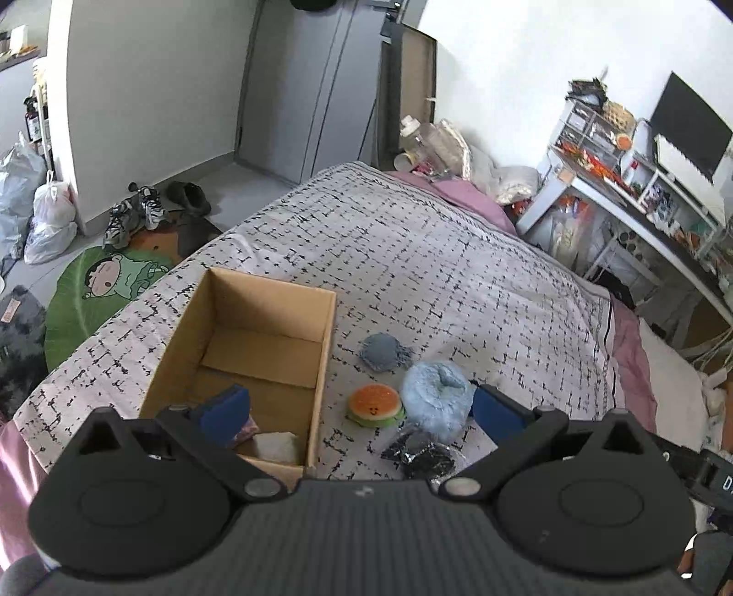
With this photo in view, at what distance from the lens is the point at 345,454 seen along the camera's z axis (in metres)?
0.338

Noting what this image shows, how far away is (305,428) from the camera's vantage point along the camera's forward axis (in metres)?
0.343

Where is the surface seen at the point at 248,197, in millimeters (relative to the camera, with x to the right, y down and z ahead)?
(-512, -482, 1418)

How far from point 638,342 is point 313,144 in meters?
1.421

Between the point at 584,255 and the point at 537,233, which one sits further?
the point at 537,233

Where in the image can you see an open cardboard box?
(257, 339)

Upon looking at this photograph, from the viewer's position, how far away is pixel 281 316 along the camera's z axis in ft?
1.283

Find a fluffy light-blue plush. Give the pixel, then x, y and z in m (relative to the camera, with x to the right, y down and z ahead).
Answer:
(435, 399), at (0.074, 0.095, 0.334)

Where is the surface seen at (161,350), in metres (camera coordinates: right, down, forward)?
(-0.242, 0.053, 0.357)

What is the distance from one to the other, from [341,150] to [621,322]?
4.034ft

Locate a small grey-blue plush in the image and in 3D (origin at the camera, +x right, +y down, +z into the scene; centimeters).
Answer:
[383,351], at (2.5, 5.7, 42.9)

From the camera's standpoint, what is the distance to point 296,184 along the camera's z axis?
1.540 m

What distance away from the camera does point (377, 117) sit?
33.25 inches

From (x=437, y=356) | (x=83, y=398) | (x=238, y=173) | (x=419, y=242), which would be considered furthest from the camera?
(x=238, y=173)

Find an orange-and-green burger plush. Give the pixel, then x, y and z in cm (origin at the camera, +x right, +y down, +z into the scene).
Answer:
(376, 406), at (1.4, 10.8, 35.5)

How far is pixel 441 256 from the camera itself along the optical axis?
628mm

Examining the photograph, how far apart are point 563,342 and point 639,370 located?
0.217m

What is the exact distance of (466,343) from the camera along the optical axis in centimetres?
47.6

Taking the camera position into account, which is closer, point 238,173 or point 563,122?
point 563,122

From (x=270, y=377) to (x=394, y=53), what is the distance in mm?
867

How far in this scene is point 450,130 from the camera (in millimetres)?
838

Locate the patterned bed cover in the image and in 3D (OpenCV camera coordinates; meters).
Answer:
(459,275), at (0.173, -0.055, 0.600)

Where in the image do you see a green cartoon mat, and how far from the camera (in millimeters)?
(101, 293), 863 millimeters
